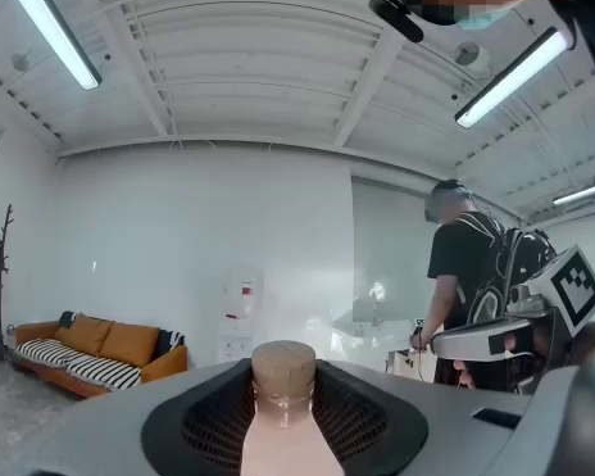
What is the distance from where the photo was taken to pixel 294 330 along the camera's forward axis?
1.709 meters

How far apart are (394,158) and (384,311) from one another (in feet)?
5.984

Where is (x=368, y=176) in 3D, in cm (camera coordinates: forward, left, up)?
(246.5, -92.4, 81.1)

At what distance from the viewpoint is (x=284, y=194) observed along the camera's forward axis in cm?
205.3

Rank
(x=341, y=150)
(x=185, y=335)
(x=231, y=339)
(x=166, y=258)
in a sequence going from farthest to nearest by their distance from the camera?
(x=341, y=150) > (x=166, y=258) > (x=185, y=335) > (x=231, y=339)

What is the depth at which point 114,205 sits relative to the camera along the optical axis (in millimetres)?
1662

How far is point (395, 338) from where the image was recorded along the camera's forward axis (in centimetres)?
138.4

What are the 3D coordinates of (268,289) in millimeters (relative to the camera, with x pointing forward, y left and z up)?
(1768, 271, -484)

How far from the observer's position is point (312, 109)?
5.991 ft

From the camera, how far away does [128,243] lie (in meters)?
1.603

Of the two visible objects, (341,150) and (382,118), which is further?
(341,150)

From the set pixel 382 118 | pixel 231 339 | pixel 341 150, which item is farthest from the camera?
pixel 341 150

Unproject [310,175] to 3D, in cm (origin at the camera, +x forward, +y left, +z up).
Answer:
(217.8, -15.5, 71.0)

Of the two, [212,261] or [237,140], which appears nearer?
[212,261]

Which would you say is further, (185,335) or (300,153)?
(300,153)

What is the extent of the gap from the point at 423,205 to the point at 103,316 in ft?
13.956

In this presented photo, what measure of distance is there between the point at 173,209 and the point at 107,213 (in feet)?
2.845

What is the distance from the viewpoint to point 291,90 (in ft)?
5.282

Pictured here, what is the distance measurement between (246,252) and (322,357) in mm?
1286

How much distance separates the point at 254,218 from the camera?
6.305 ft

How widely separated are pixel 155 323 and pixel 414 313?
115.80 inches

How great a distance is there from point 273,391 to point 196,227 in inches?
77.88

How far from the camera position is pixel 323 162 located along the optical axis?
2.260m
